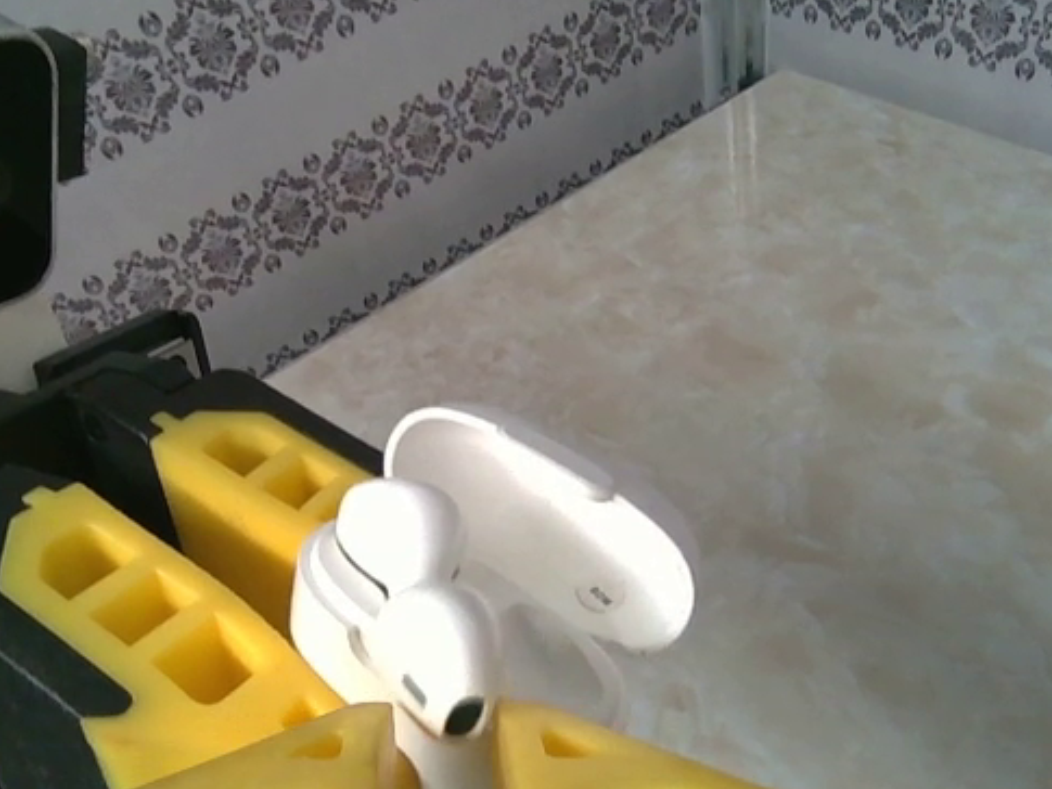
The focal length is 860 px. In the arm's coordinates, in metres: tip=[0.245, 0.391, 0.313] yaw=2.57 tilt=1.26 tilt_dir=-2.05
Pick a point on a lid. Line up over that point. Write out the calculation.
Lid: at (578, 532)
Going straight down, the gripper lands at: (446, 745)
Gap right in the picture ≈ 0.018 m
Gap up in the picture ≈ 0.026 m
Picture right, in the arm's axes = (cos(yaw), sin(yaw)) = (cos(2.57), sin(2.57)) = (-0.841, 0.541)
Picture up, in the arm's axes = (-sin(yaw), cos(yaw)) = (-0.541, -0.841)
Move = gap right · picture right + gap up · picture up = 0.018 · (-0.841, 0.541) + 0.026 · (-0.541, -0.841) = (-0.029, -0.012) m
Target = tip + move = (0.245, 0.391) + (-0.029, -0.012) = (0.216, 0.379) m
Length of the move = √((-0.029)² + (-0.012)²) = 0.031 m
Lined up before the move (within 0.02 m)? 0.031 ≥ 0.02, so no
